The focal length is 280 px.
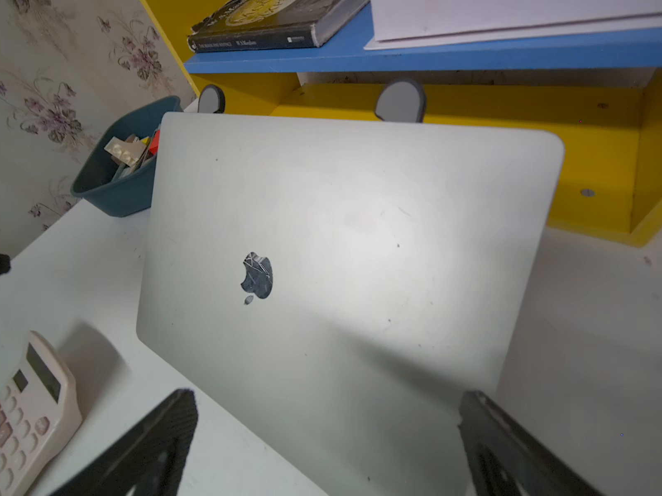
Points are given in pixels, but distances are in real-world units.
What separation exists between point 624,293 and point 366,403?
21.5cm

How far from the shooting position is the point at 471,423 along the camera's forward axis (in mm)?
92

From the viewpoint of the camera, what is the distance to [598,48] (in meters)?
0.16

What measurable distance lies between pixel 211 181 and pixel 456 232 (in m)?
0.18

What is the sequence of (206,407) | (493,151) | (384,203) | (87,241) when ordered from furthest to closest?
(87,241) > (206,407) > (384,203) > (493,151)

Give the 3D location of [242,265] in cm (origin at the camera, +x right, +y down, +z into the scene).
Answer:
(-6.6, 1.2, 20.6)

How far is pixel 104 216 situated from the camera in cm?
47.7

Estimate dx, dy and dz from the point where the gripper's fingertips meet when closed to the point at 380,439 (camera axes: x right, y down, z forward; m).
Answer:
(0.030, 0.050, 0.061)

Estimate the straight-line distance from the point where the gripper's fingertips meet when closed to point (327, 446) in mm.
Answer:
100

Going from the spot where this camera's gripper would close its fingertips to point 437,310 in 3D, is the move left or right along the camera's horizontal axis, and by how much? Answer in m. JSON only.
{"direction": "right", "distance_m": 0.056}

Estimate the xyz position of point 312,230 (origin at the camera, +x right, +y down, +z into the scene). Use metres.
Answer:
(-0.012, -0.010, 0.177)

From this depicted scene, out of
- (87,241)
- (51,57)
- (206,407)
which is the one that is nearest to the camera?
(206,407)

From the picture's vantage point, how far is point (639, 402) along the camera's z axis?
182 mm

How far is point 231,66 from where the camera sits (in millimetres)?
322

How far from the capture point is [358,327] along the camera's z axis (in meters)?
0.16

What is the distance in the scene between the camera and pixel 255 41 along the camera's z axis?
294 mm

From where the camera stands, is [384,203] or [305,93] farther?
[305,93]

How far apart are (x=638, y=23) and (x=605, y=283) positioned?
0.532 feet

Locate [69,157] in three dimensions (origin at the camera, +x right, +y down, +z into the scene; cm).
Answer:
(-53.9, -17.4, 55.3)

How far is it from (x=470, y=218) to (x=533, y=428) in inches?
5.81

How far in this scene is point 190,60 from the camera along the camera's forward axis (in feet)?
1.18

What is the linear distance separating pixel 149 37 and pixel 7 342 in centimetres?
61.3

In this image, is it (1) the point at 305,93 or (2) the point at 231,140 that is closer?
(2) the point at 231,140

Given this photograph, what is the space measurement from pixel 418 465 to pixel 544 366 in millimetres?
124

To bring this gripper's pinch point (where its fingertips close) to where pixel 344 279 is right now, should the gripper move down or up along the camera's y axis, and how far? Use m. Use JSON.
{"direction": "up", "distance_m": 0.032}

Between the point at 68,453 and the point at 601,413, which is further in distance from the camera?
the point at 68,453

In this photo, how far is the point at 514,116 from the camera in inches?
13.23
